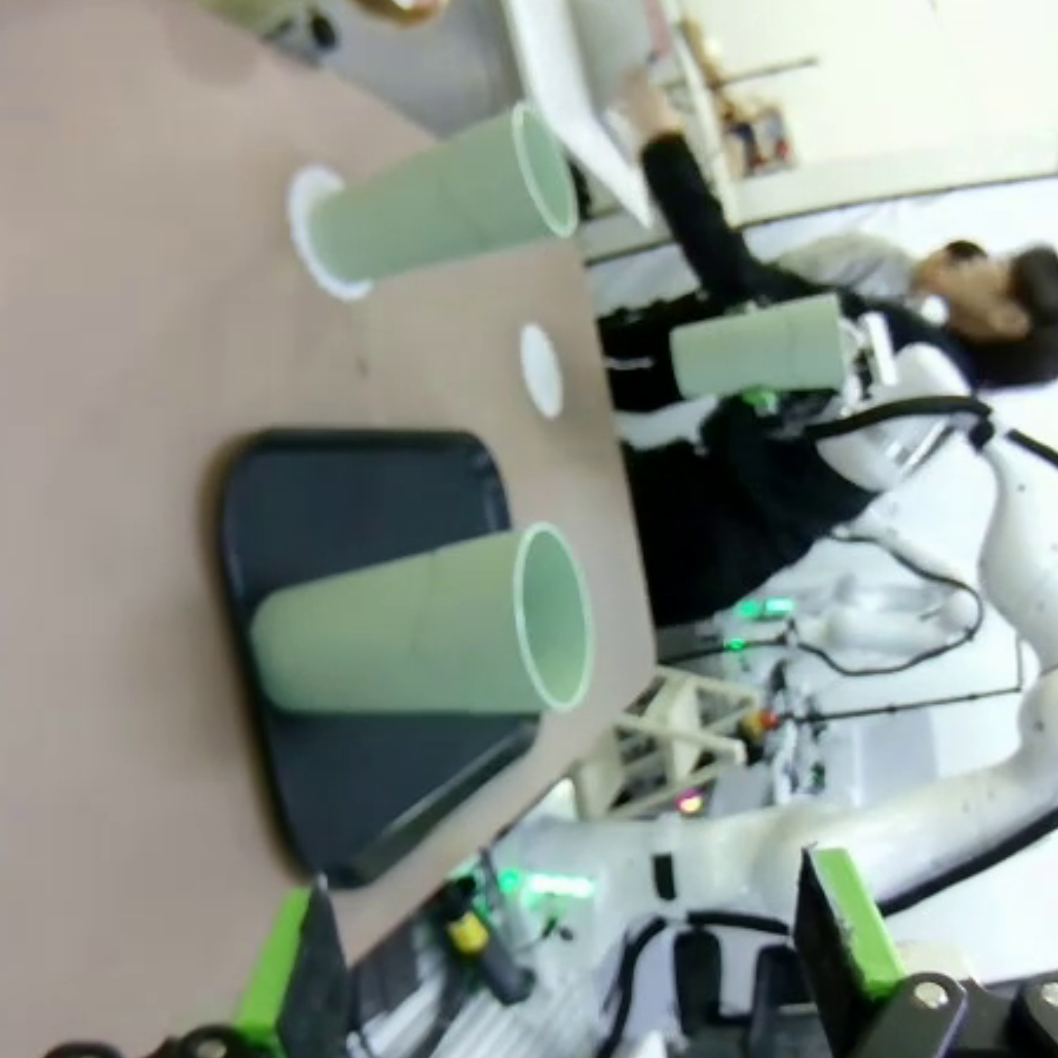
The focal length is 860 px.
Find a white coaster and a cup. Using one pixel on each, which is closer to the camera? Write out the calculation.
White coaster: pixel (536, 352), depth ≈ 86.1 cm
Cup: pixel (479, 623), depth ≈ 36.3 cm
Comparison: 36.3 < 86.1
Closer: cup
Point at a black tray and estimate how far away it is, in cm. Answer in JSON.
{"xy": [316, 505], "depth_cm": 50.4}
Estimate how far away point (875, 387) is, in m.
0.842
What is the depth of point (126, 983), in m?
0.324
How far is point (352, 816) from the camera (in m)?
0.491
